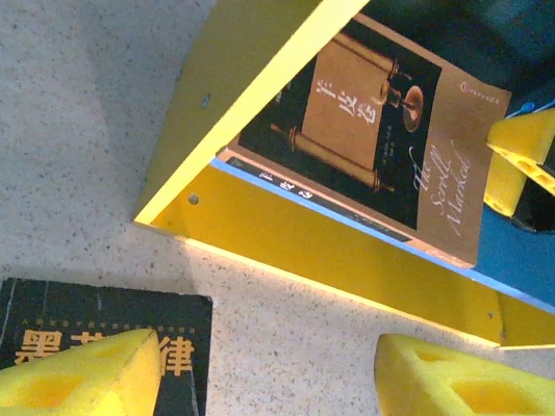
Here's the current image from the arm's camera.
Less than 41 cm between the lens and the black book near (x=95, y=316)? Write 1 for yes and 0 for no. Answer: 1
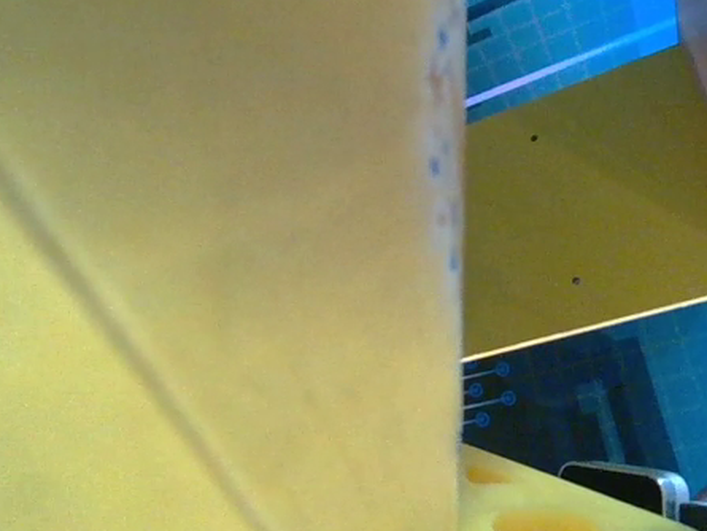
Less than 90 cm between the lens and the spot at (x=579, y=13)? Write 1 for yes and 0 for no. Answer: 1
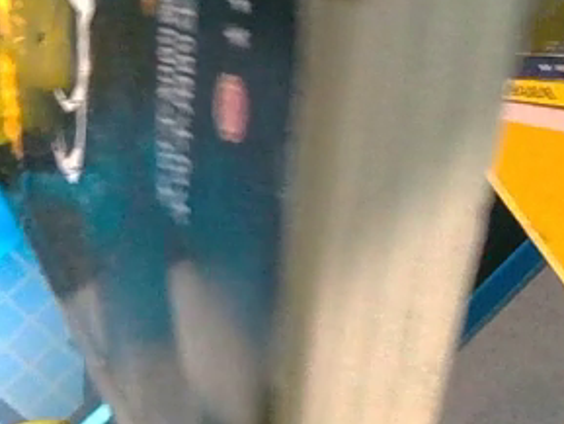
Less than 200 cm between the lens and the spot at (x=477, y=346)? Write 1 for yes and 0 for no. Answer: 1
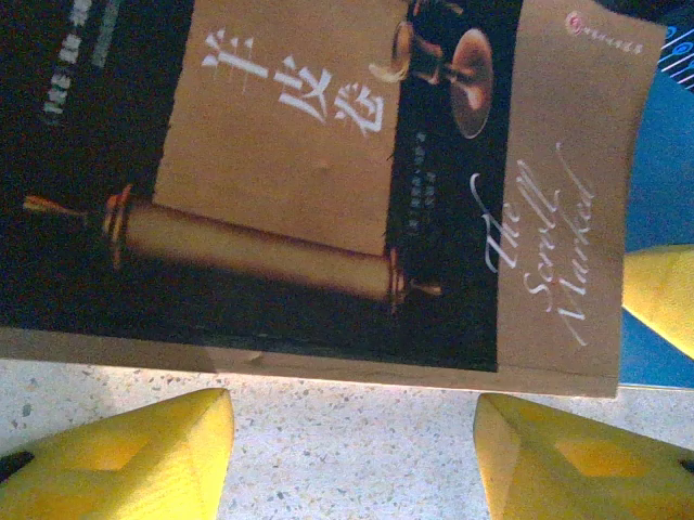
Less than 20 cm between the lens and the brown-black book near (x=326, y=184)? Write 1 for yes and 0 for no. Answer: 1
